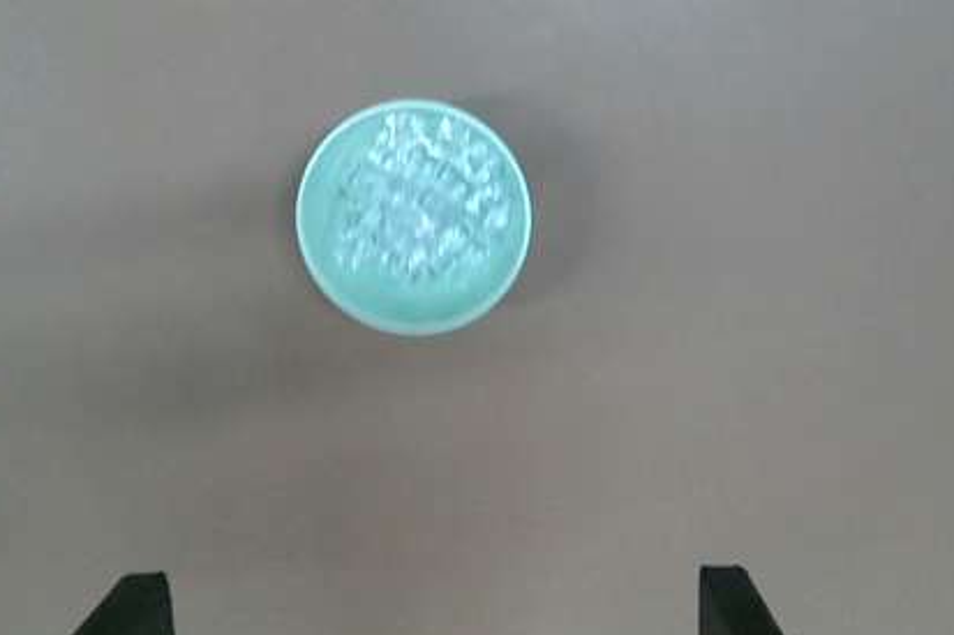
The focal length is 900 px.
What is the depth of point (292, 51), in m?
0.539
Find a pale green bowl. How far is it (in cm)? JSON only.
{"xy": [435, 303], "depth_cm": 53.7}
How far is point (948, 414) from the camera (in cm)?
58.7
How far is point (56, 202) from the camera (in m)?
0.561
